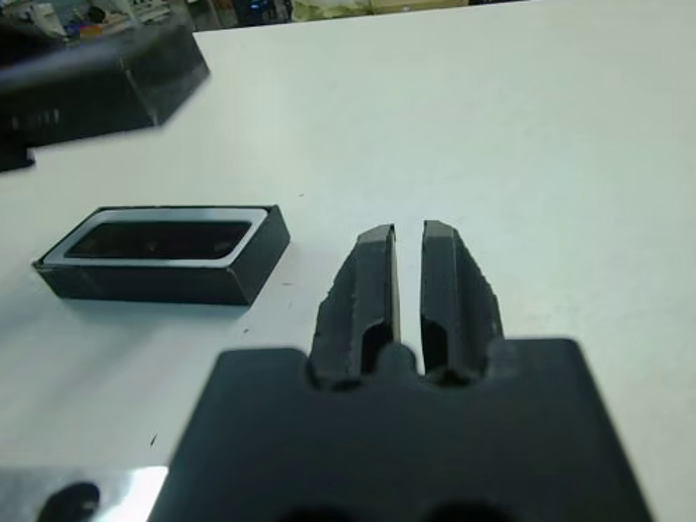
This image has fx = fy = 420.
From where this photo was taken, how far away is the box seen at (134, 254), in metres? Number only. 0.183
